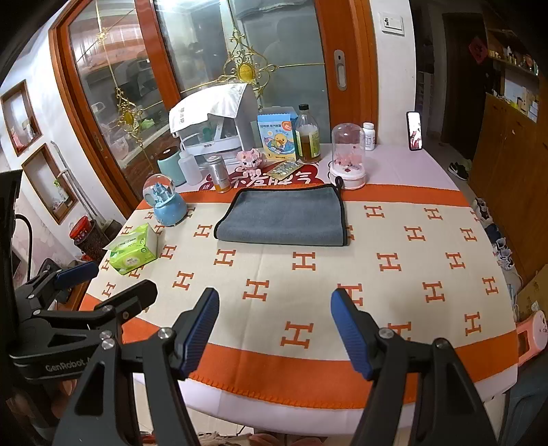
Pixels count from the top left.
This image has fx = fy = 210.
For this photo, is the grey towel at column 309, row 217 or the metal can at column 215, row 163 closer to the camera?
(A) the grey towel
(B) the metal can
(A)
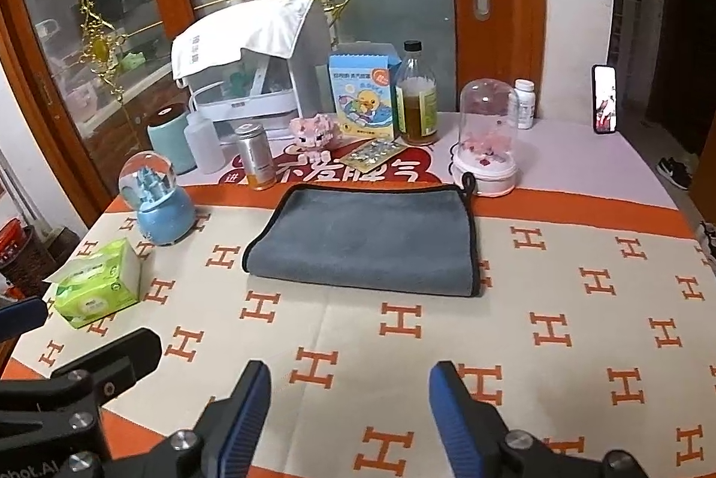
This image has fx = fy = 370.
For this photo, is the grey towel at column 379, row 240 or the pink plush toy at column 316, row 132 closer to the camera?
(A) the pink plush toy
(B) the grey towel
(B)
